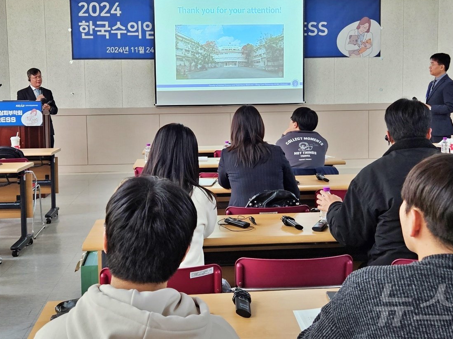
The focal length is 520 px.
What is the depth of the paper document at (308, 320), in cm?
164.7
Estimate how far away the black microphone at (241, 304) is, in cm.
169.8
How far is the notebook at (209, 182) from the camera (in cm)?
422.3
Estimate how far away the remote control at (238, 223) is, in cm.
281.6
